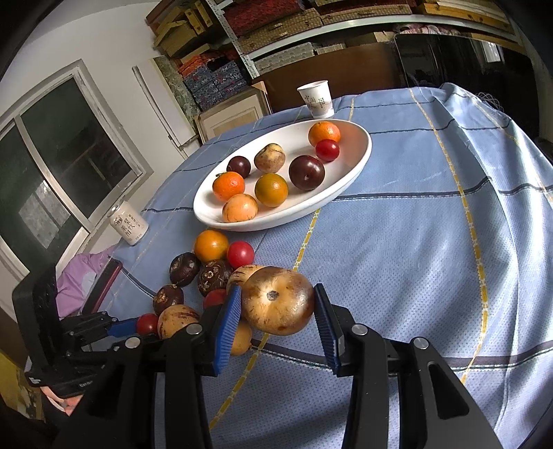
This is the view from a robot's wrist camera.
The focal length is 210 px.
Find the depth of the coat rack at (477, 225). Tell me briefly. The camera can't see the coat rack from here.
